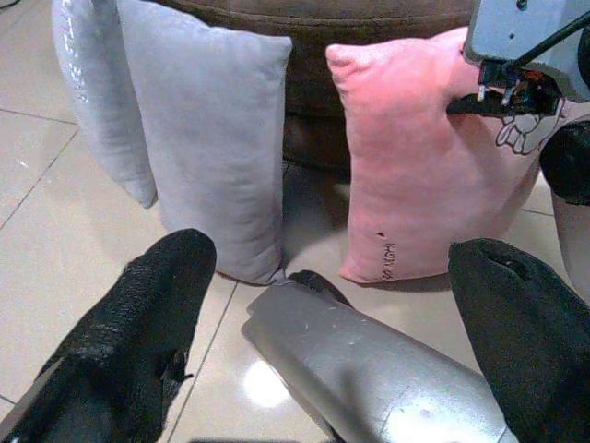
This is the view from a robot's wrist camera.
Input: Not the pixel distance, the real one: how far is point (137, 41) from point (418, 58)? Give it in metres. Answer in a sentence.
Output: The distance from point (137, 41) to point (418, 58) is 0.322 m.
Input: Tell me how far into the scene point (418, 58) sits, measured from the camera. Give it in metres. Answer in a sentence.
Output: Point (418, 58) lies at roughly 0.339 m from the camera.
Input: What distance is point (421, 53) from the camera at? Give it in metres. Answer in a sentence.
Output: From where the picture was taken, point (421, 53) is about 0.338 m away.
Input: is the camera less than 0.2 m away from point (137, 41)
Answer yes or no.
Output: No.
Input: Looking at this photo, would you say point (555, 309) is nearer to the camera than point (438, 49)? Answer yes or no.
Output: Yes.
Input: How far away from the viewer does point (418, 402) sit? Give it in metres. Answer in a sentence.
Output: The scene depth at point (418, 402) is 0.158 m.
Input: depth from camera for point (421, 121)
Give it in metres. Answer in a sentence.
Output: The depth of point (421, 121) is 0.364 m.
